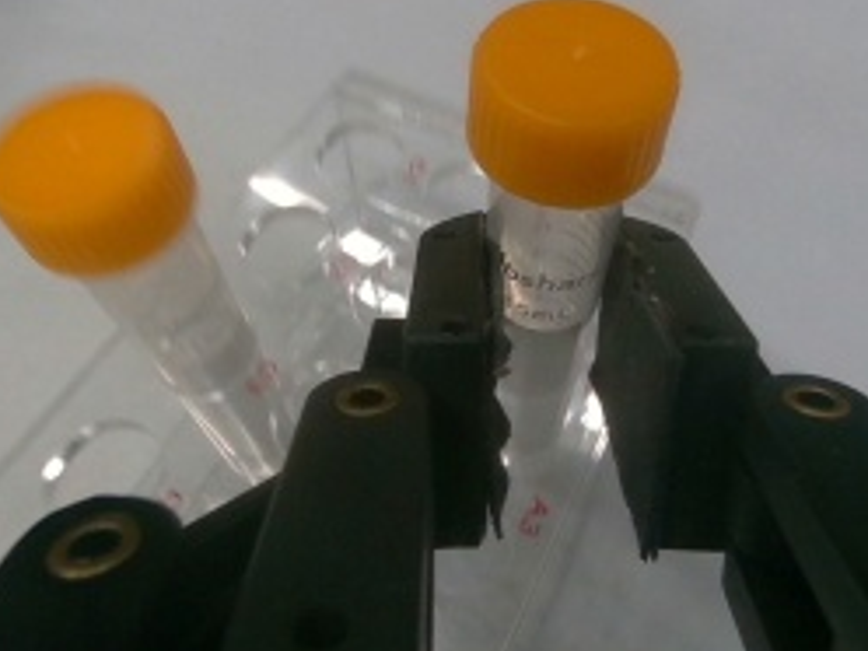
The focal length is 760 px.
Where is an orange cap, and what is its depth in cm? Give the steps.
Location: (572, 96)
Endpoints: (470, 92), (668, 112)
Size in pixels = sqrt((668 - 470)^2 + (112 - 92)^2) = 199 px
Physical size: about 1.6 cm
Distance from the camera = focal length * physical size / size in pixels = 760 * 1.6 / 199 = 6.1 cm
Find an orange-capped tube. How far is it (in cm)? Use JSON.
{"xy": [89, 176], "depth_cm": 8.2}
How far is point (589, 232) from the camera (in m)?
0.08
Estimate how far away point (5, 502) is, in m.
0.18
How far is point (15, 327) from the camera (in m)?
0.21
